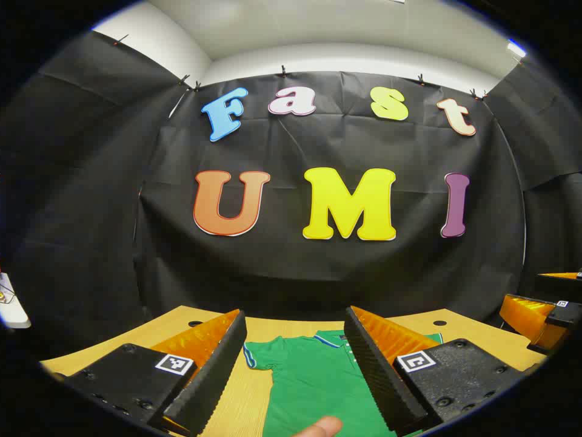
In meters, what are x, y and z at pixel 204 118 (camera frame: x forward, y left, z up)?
(0.761, 0.426, 0.550)

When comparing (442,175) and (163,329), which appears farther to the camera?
(442,175)

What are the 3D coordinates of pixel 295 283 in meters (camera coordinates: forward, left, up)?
(0.663, -0.015, -0.266)

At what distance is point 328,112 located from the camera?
0.711 m

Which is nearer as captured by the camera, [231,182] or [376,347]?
[376,347]

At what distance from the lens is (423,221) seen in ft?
2.076

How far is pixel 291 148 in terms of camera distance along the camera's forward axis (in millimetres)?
724

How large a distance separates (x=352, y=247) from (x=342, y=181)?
0.275 meters

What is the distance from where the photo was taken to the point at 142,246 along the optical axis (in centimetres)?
63.9

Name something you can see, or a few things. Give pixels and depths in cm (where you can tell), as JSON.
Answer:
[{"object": "light wooden table", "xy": [182, 321], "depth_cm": 47.1}, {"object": "green short-sleeved polo shirt", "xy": [321, 376]}]

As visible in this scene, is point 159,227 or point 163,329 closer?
point 163,329

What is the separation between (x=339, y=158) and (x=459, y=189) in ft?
1.855

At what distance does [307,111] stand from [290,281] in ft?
2.587

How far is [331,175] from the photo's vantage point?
27.11 inches

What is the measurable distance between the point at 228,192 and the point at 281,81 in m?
0.686

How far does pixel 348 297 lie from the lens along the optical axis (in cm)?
64.8

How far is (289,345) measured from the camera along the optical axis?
0.426 m

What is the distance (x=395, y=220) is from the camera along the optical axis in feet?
2.150
